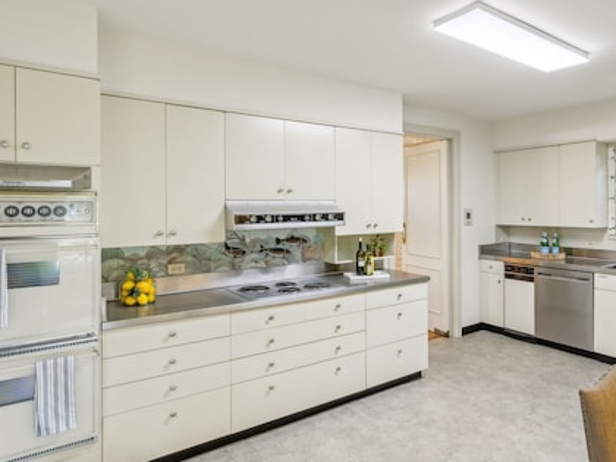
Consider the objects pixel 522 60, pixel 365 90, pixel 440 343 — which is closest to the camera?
pixel 522 60

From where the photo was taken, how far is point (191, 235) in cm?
308

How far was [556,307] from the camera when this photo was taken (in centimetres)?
434

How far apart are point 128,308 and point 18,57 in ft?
4.81

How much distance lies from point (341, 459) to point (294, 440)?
1.26 feet

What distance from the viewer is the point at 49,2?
7.85 feet

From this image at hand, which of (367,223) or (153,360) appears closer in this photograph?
(153,360)

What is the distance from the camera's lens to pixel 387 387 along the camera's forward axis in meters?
3.68

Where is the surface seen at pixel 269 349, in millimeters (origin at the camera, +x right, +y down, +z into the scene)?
(-245, 802, 3036)

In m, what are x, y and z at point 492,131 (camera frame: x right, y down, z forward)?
(2.35, -1.27, 5.32)

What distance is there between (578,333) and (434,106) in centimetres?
277

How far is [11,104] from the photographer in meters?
2.30

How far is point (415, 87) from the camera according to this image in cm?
382

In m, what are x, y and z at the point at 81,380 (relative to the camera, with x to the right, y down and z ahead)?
(-1.15, 0.77, 2.44)

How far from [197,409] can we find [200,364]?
27cm

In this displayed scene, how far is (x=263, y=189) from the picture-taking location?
333cm

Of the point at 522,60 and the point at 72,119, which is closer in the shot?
the point at 72,119

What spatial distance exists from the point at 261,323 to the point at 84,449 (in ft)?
3.73

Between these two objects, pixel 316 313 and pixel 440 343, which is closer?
pixel 316 313

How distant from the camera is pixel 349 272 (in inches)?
161

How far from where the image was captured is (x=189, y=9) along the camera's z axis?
2.49m

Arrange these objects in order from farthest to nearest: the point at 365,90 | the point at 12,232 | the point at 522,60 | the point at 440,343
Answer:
the point at 440,343 > the point at 365,90 > the point at 522,60 > the point at 12,232

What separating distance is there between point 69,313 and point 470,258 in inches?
163
